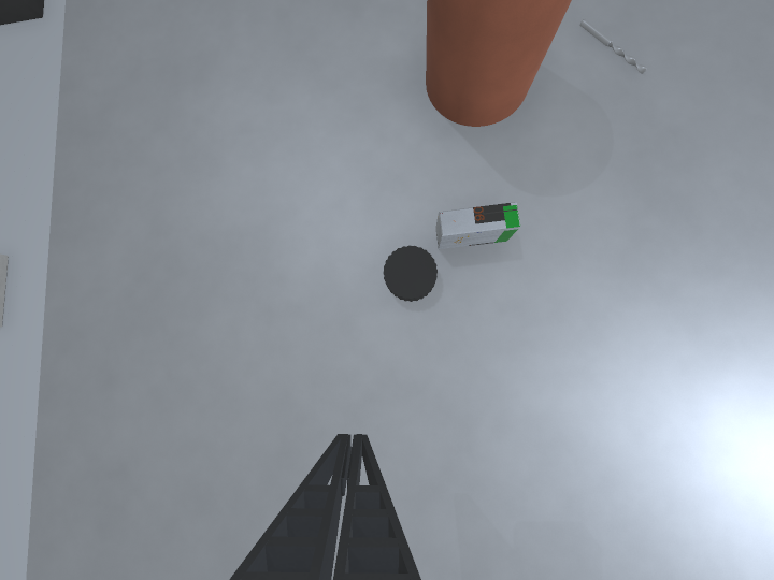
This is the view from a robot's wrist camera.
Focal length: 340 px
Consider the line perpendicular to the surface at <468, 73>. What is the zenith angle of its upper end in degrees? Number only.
89

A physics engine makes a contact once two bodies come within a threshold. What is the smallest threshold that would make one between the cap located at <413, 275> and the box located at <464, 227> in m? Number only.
0.012

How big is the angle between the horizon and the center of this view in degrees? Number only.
80

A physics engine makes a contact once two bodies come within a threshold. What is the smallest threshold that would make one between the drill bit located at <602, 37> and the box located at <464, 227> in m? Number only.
0.185

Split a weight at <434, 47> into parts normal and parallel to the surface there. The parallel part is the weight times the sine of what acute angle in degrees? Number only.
89

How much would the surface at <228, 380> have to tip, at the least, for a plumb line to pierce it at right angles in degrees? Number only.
0

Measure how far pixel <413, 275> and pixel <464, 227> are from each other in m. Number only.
0.055

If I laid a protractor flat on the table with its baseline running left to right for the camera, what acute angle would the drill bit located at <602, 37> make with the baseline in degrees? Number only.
48

